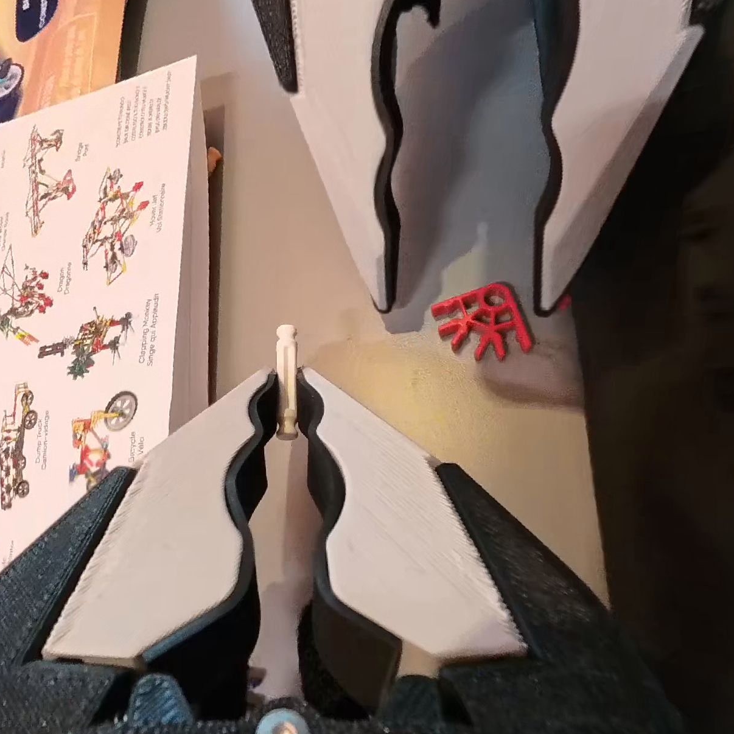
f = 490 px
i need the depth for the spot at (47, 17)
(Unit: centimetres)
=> Estimated at 26.1 centimetres.
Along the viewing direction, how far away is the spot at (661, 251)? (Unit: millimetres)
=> Maybe 145 millimetres.
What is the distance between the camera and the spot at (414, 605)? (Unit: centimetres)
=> Roughly 6.7 centimetres.
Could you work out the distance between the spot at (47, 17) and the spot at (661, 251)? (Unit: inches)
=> roughly 12.2 inches
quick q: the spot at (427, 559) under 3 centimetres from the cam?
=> no
